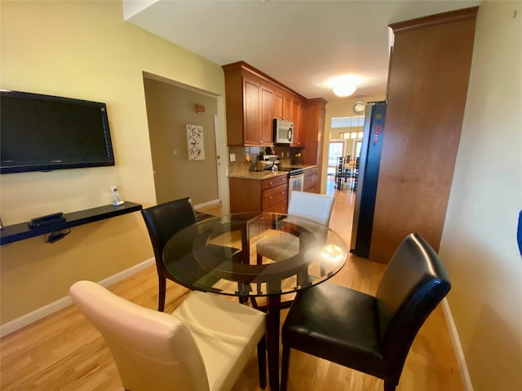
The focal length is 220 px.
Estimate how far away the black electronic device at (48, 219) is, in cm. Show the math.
Edge pixels: (28, 224), (64, 217)
Real span ≈ 25.7 cm
Span in pixels = sqrt((64 - 28)^2 + (224 - 217)^2) = 37 px
Distance = focal length * real span / span in pixels = 220 * 25.7 / 37 = 152.8 cm
